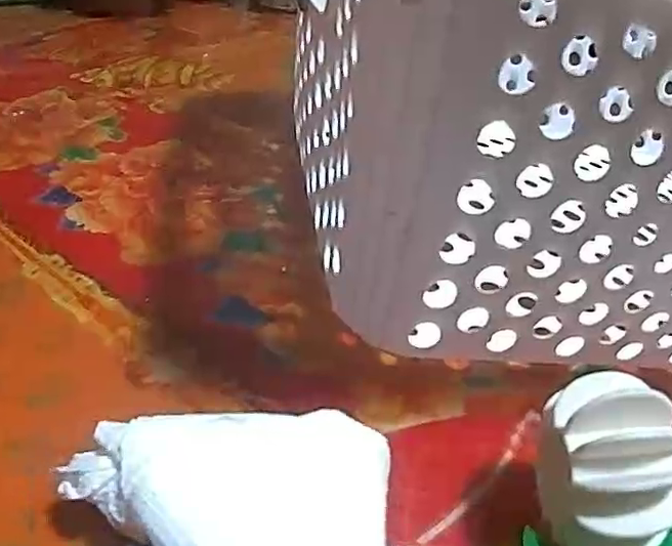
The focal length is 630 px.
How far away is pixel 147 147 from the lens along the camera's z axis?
0.279 metres

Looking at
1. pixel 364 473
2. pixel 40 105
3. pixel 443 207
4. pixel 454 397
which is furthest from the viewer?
pixel 40 105

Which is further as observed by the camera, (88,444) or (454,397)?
(454,397)

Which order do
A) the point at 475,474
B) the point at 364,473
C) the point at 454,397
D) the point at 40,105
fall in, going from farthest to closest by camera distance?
the point at 40,105, the point at 454,397, the point at 475,474, the point at 364,473

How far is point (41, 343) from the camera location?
0.174 meters

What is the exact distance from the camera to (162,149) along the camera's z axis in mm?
279

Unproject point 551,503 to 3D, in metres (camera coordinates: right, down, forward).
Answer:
(0.050, 0.050, 0.129)

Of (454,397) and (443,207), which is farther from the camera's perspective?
(454,397)

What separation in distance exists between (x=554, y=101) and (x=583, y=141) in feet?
0.040

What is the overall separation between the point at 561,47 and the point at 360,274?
0.079 metres

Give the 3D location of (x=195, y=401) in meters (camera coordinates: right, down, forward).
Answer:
(-0.038, 0.035, 0.166)

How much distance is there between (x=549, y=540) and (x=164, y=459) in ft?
0.286

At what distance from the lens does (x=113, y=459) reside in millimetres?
121

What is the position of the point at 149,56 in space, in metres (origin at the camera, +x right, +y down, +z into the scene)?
(-0.116, -0.145, 0.382)

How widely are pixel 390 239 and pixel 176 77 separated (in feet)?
0.835

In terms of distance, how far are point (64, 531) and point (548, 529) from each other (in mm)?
113

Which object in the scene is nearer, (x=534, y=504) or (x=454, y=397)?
(x=534, y=504)

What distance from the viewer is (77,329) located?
18.1 centimetres

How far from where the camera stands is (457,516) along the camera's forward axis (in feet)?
0.494

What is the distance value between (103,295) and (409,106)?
119 mm

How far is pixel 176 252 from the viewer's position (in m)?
0.218

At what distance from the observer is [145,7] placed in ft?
1.519

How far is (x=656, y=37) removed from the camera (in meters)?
0.111
